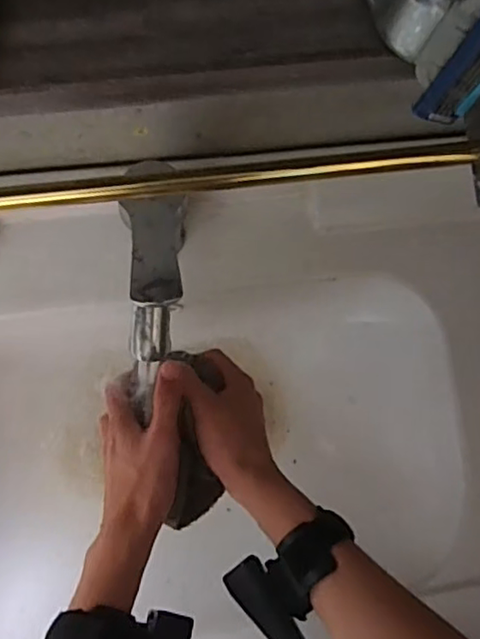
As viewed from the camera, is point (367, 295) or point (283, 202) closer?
point (283, 202)

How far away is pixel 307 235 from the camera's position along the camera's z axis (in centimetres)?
58.3

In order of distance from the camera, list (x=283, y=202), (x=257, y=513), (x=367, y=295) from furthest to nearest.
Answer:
(x=367, y=295)
(x=283, y=202)
(x=257, y=513)

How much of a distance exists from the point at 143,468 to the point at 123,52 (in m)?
0.355

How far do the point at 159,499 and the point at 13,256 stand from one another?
0.920 feet

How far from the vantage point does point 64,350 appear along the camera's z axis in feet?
2.072

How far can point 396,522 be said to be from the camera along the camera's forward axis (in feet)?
2.019

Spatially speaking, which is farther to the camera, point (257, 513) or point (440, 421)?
point (440, 421)

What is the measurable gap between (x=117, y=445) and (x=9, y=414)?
0.191 metres

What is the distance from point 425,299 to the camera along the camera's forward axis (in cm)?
61.9

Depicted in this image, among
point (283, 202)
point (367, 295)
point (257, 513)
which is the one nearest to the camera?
point (257, 513)

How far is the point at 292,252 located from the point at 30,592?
42.0 centimetres

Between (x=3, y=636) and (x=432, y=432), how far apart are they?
451 millimetres

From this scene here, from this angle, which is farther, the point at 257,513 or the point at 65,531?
the point at 65,531

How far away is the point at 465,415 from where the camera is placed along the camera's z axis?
59.7 centimetres

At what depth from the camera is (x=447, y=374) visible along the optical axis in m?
0.591

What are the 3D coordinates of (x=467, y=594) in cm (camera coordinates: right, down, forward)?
(21.1, 25.3, 57.7)

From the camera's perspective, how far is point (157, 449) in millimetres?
452

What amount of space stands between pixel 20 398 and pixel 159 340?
0.241m

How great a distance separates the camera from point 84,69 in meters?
0.140

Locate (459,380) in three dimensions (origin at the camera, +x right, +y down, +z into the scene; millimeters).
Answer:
(216, 59, 599)

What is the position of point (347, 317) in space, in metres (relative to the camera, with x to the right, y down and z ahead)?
(0.116, -0.004, 0.650)

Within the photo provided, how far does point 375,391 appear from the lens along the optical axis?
25.27 inches
